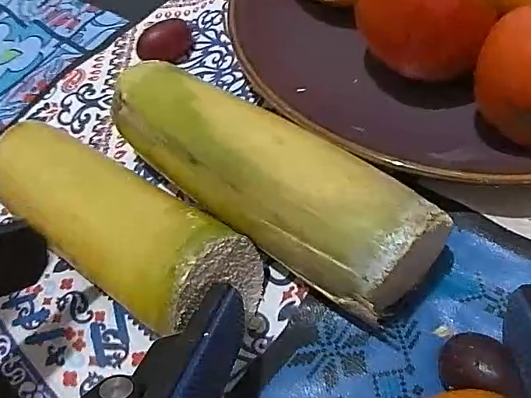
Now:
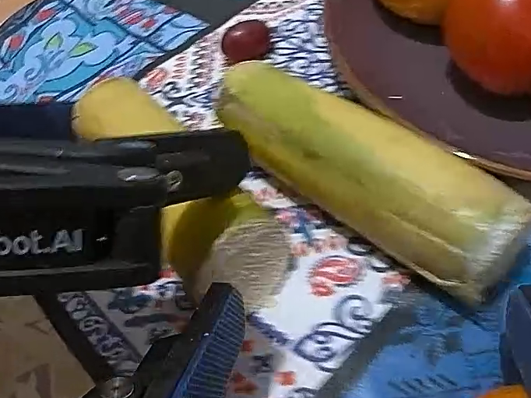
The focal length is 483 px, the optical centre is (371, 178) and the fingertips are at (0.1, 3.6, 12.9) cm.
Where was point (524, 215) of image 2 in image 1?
[420, 223]
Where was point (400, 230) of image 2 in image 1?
[284, 242]
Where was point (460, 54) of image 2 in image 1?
[372, 38]
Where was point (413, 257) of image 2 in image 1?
[304, 271]
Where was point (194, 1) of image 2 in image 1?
out of view
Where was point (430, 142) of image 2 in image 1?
[327, 140]
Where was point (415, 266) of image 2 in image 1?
[308, 281]
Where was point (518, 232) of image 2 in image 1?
[414, 244]
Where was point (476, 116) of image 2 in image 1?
[394, 107]
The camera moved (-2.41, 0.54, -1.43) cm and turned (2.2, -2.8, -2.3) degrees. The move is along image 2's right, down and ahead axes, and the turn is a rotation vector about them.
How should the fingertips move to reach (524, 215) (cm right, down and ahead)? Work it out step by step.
In image 1: (420, 223)
Lens distortion: small
Corrected for the turn = (420, 223) rotated by (-2.2, 2.8, 2.3) degrees = (442, 245)
Shift in x = 442 - 524 = -82 px
Pixels from centre = 442 - 371 = 71 px
Depth = (focal length × move right - pixels from centre × move ahead) / shift = (483 × (-2.41) - 71 × (-1.43)) / (-82) = (-1164.03 - (-101.53)) / (-82) = -1062.5 / (-82) = 13.0 cm
Right of the camera = (x - centre x) × depth / focal length = (524 - 371) × 13.0 / 483 = 4.1 cm
Down from the camera = (y - centre y) × depth / focal length = (215 - 178) × 13.0 / 483 = 1.0 cm
Offset = (right, down, depth) - fingertips = (4.1, 1.0, 13.0) - (0.1, 3.6, 12.9) = (4.0, -2.6, 0.1) cm
Between the fingers? no
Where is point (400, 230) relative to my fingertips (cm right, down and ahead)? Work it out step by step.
In image 1: (284, 242)
Lens distortion: small
Corrected for the turn = (284, 242) rotated by (-2.2, 2.8, 2.3) degrees = (305, 257)
Shift in x = 305 - 400 = -95 px
Pixels from centre = 305 - 371 = -66 px
Depth = (focal length × move right - pixels from centre × move ahead) / shift = (483 × (-2.41) - (-66) × (-1.43)) / (-95) = (-1164.03 - 94.38) / (-95) = -1258.41 / (-95) = 13.2 cm
Right of the camera = (x - centre x) × depth / focal length = (400 - 371) × 13.2 / 483 = 0.8 cm
Down from the camera = (y - centre y) × depth / focal length = (230 - 178) × 13.2 / 483 = 1.4 cm
Offset = (right, down, depth) - fingertips = (0.8, 1.4, 13.2) - (0.1, 3.6, 12.9) = (0.7, -2.2, 0.3) cm
Between the fingers? no
